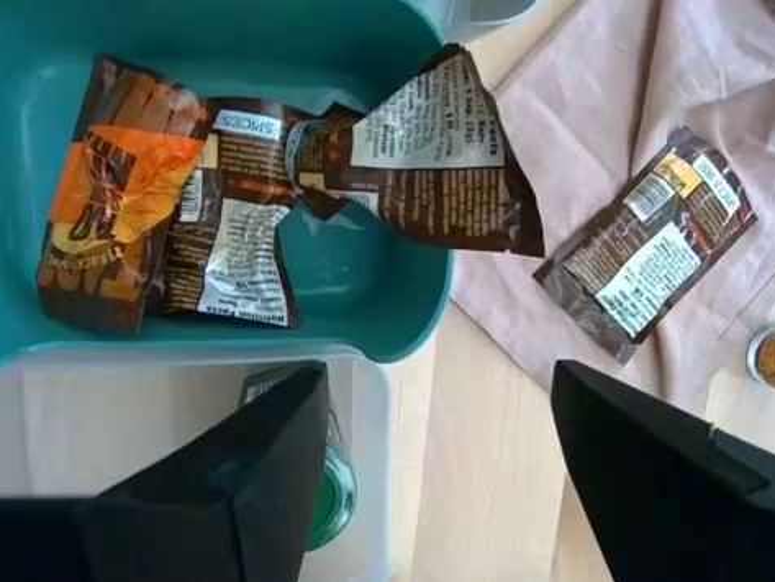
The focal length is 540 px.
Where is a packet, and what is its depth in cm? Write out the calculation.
Position in the image: (626, 268)
Endpoints: (577, 321), (729, 167)
Size in the image = √((729 − 577)² + (321 − 167)²) = 216 px
Actual size ≈ 12.4 cm
Distance from the camera = focal length × actual size / size in the image = 540 × 12.4 / 216 = 31.0 cm
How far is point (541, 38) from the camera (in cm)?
29.1
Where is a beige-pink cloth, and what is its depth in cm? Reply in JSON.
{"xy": [764, 72], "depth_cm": 29.1}
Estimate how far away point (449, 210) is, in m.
0.205
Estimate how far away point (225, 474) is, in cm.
6.2
